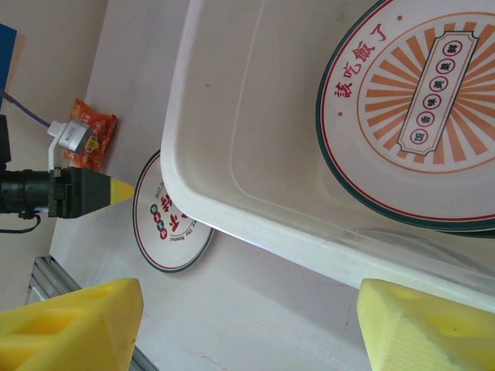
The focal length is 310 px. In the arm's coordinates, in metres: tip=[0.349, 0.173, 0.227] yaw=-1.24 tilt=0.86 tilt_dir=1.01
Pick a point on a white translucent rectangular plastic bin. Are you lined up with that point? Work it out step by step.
White translucent rectangular plastic bin: pixel (244, 169)
Where the gripper would land, going straight down: (392, 258)
Error right in the picture: about -0.072 m
Error up in the picture: about 0.065 m
Picture right, in the arm's axes = (cos(yaw), sin(yaw)) = (cos(-1.24), sin(-1.24)) = (0.325, -0.946)
Picture up, in the arm's axes = (-sin(yaw), cos(yaw)) = (0.946, 0.325)
Move = error right * picture right + error up * picture up = -0.072 * (0.325, -0.946) + 0.065 * (0.946, 0.325) = (0.038, 0.089) m
New position = tip + move = (0.349, 0.173) + (0.038, 0.089) = (0.387, 0.262) m
Distance to move = sqrt(0.038^2 + 0.089^2) = 0.097 m
Lined up (within 0.02 m)? 0.097 >= 0.02, so no
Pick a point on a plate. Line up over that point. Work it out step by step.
Plate: pixel (172, 241)
Where the gripper would land, going straight down: (392, 258)
Error right in the picture: about -0.291 m
Error up in the picture: about 0.010 m
Picture right, in the arm's axes = (cos(yaw), sin(yaw)) = (cos(-1.24), sin(-1.24)) = (0.325, -0.946)
Picture up, in the arm's axes = (-sin(yaw), cos(yaw)) = (0.946, 0.325)
Move = error right * picture right + error up * picture up = -0.291 * (0.325, -0.946) + 0.010 * (0.946, 0.325) = (-0.085, 0.279) m
New position = tip + move = (0.349, 0.173) + (-0.085, 0.279) = (0.264, 0.452) m
Distance to move = sqrt((-0.085)^2 + 0.279^2) = 0.292 m
Already lined up (within 0.02 m)? 0.292 >= 0.02, so no
